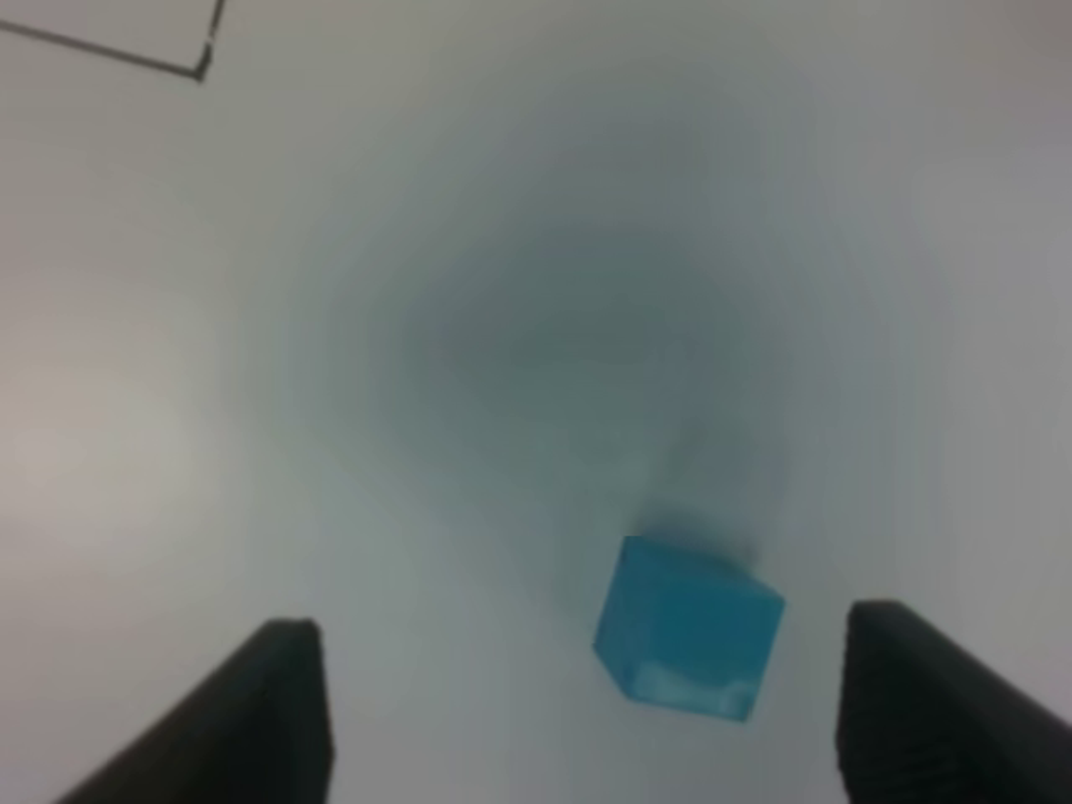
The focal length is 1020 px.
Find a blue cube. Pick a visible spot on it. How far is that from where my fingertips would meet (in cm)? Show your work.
Where the fingertips would meet: at (560, 658), depth ≈ 12.0 cm
Blue cube: at (687, 632), depth ≈ 29.0 cm
Ahead = object depth - fingertip depth = 29.0 - 12.0 = 17.0 cm
Right of the fingertips ≈ 4.0 cm
Down from the fingertips ≈ 3.5 cm
Total distance = √(ahead² + right² + down²) = √(17.0² + 4.0² + 3.5²) = 17.8 cm
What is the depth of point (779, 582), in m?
0.336
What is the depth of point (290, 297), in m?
0.294
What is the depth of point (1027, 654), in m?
0.101
